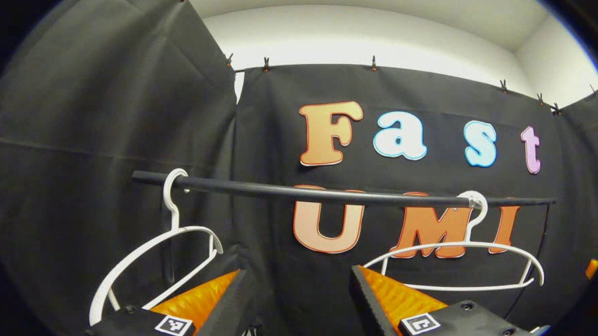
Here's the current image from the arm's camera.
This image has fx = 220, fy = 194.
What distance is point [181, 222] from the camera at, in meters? 0.623 m.
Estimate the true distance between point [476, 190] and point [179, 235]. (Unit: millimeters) 1150 mm.
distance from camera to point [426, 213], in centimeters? 71.6 cm.
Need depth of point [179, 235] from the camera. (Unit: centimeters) 61.7 cm.
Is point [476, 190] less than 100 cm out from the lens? Yep.
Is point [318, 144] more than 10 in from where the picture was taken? Yep.
